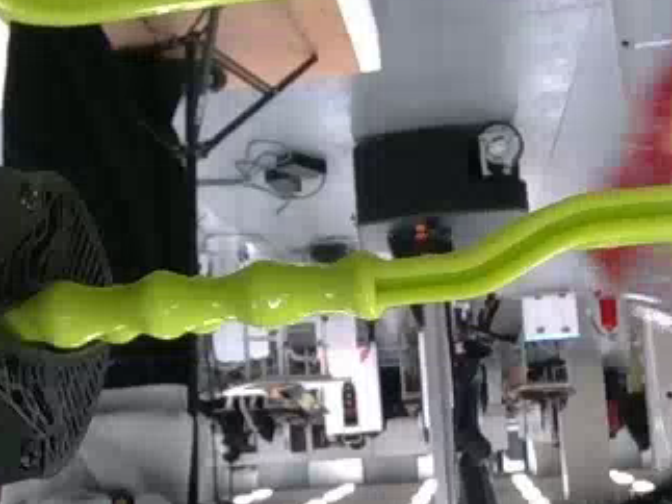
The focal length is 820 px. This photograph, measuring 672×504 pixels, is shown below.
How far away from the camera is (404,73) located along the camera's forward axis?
7.945 ft

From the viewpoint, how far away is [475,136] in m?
2.806

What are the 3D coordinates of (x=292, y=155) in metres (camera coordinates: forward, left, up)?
(3.025, 0.154, 0.346)

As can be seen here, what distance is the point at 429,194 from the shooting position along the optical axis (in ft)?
9.080

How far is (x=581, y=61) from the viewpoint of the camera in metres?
2.376

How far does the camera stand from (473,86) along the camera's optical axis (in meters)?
2.510

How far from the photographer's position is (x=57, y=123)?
1.637 m

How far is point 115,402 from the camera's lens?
5.795ft

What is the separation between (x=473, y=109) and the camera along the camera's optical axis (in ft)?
8.790

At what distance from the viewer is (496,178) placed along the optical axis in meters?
2.742
